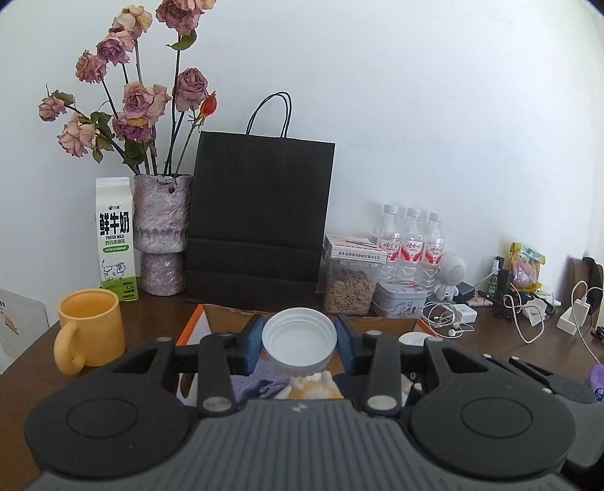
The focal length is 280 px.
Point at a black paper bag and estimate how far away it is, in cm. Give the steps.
Location: (261, 223)
Opposite edges: (192, 193), (326, 207)
Apparent size = √((326 − 192)² + (207 − 193)²) = 135 px
Physical size ≈ 24.5 cm
Depth = focal length × physical size ÷ apparent size = 280 × 24.5 ÷ 135 = 50.8 cm
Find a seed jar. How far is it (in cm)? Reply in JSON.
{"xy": [350, 289], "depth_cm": 54.0}
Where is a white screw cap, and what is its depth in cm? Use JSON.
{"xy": [299, 342], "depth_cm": 13.2}
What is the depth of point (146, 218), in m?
0.46
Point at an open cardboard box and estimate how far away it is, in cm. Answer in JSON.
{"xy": [196, 323], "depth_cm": 32.7}
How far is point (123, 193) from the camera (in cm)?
42.5
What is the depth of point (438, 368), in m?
0.07
